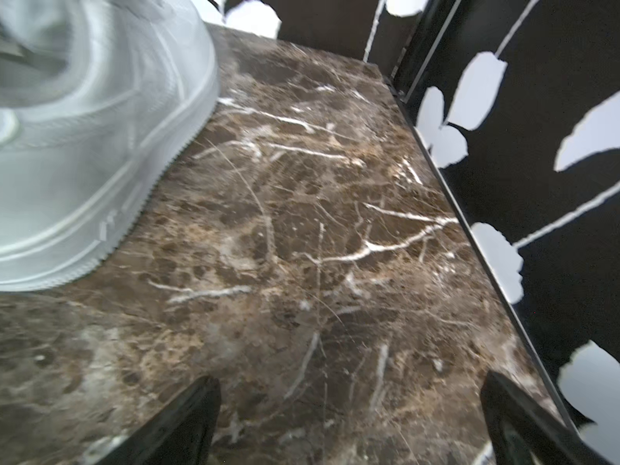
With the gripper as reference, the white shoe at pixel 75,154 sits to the left.
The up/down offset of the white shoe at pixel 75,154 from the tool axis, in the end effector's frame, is 67 millimeters up.
